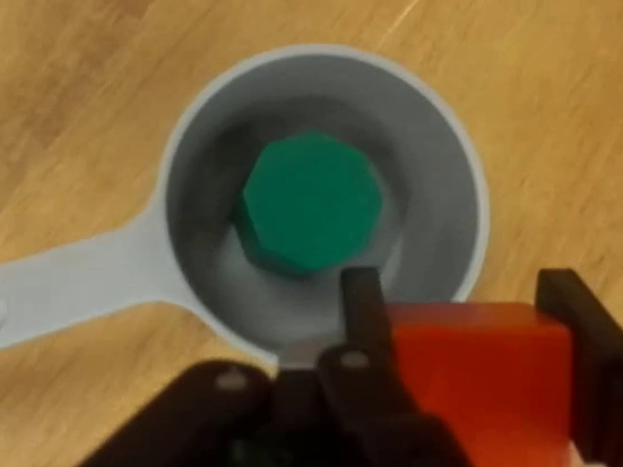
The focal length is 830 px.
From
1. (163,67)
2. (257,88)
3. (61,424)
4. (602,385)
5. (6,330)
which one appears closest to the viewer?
(602,385)

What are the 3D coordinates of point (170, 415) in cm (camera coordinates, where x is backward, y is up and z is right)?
(-11.1, -2.4, -1.9)

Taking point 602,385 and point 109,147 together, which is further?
point 109,147

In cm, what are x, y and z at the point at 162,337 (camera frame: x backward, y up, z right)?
(-25.6, -3.2, -4.6)

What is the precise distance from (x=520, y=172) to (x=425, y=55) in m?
0.052

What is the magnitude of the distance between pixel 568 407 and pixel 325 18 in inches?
6.95

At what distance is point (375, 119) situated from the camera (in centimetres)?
24.1

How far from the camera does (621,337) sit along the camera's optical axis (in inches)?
5.36

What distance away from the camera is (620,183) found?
0.964ft

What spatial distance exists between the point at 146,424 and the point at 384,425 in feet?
0.102

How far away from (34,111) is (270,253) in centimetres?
9.3

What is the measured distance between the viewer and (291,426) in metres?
0.118

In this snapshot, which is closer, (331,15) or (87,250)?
(87,250)

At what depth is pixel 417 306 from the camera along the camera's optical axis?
170 millimetres

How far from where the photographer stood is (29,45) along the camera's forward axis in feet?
0.860

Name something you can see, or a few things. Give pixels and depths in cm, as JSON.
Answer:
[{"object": "orange block", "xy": [484, 398], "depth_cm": 14.9}, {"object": "green block", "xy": [313, 204], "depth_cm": 22.7}]

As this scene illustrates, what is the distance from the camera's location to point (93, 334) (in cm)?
25.2

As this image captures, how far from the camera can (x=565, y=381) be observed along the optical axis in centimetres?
14.6
